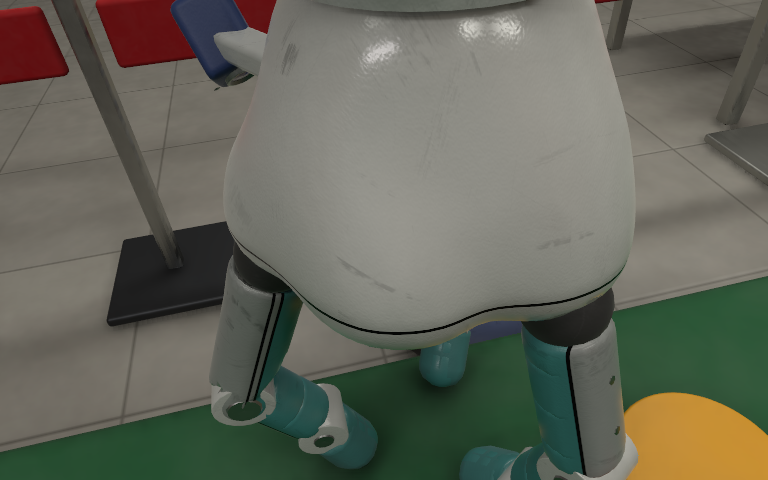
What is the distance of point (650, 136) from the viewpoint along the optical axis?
1959 millimetres

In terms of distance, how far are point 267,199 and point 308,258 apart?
0.013 m

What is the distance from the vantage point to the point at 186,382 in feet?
4.067

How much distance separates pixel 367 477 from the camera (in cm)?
18.9

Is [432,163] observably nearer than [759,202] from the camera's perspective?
Yes

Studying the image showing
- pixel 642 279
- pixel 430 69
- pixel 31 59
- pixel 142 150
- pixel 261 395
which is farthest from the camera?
pixel 142 150

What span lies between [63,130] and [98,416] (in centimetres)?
152.4

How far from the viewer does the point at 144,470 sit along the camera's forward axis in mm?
195

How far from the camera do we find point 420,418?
205 mm

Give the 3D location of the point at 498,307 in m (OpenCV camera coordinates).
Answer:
(0.020, 0.012, 0.092)

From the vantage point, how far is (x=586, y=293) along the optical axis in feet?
0.307

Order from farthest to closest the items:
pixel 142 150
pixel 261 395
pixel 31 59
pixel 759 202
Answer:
pixel 142 150
pixel 759 202
pixel 31 59
pixel 261 395

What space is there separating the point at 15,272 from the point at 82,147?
726 mm

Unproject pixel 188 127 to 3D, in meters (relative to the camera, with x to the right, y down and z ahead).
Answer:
(-0.807, -0.465, 2.192)

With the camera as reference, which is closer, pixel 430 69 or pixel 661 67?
pixel 430 69

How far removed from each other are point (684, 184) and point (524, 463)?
1852 mm

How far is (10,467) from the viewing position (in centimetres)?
19.8

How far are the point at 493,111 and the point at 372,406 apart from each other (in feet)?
0.519

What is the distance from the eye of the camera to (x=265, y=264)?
4.12 inches

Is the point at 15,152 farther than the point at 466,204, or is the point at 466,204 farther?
the point at 15,152

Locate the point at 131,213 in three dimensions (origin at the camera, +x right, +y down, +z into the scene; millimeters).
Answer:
(-835, -88, 1757)

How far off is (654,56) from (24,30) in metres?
2.495

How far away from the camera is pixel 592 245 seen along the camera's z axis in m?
0.088
